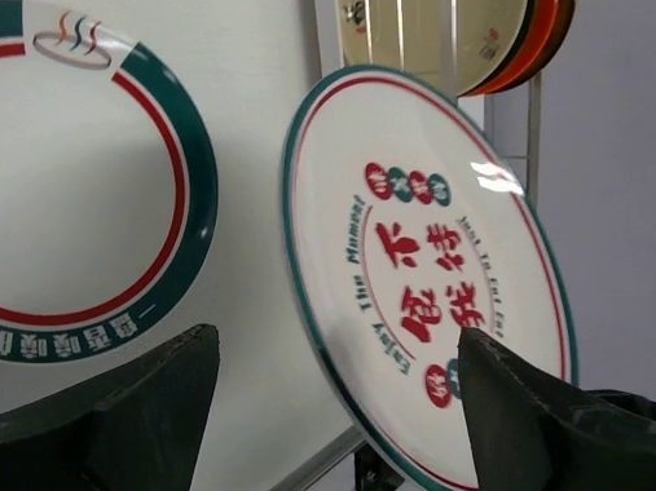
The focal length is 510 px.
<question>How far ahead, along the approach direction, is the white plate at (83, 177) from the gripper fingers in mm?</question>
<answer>Roughly 153 mm.</answer>
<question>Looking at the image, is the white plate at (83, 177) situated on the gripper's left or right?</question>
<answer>That's left.</answer>
